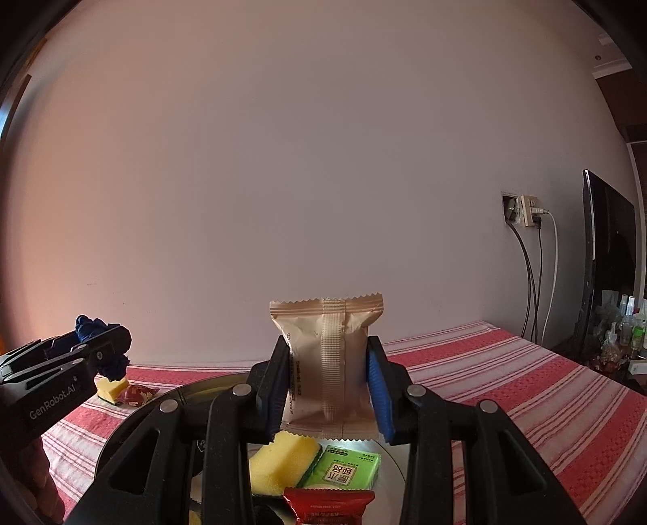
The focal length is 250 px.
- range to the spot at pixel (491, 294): 52 cm
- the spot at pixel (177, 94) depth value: 37 cm
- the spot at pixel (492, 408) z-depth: 6 cm
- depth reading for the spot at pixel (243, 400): 7 cm
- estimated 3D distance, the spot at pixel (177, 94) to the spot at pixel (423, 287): 69 cm
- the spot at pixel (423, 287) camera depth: 48 cm
